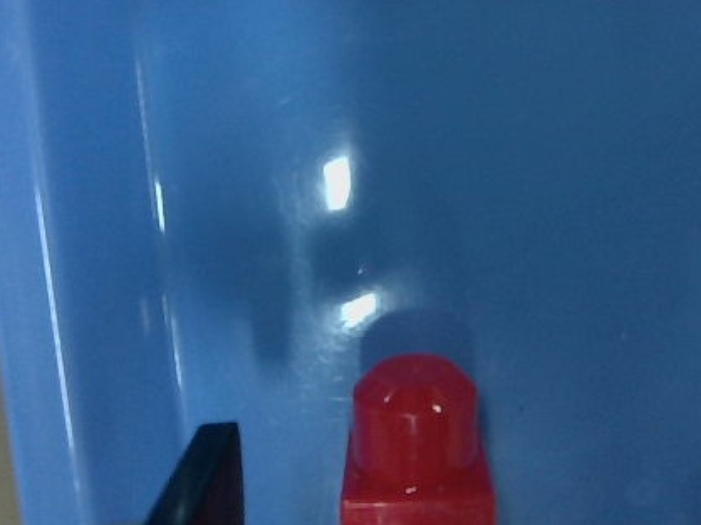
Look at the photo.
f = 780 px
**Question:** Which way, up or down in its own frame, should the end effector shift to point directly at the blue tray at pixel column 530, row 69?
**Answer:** The gripper should go up.

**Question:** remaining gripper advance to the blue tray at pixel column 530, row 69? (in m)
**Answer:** It's 0.02 m.

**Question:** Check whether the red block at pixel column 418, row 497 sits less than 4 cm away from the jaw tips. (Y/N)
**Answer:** Y

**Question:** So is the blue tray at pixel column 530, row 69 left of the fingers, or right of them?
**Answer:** It's right for the blue tray at pixel column 530, row 69.

